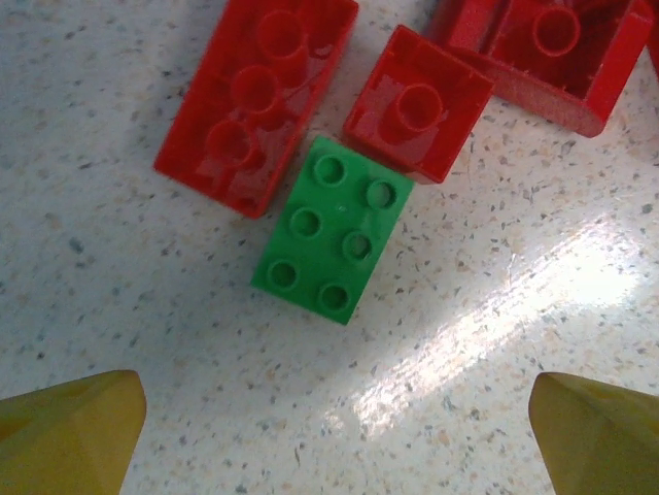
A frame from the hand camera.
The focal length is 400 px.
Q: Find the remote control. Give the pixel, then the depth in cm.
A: I can't spot any remote control.
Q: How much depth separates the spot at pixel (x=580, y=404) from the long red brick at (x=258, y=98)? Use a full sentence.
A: The depth gap between the spot at pixel (x=580, y=404) and the farther long red brick at (x=258, y=98) is 3.5 cm.
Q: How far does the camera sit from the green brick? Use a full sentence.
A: From where the picture was taken, the green brick is about 11.6 cm away.
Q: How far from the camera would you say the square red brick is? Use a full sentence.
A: The square red brick has a depth from the camera of 11.2 cm.
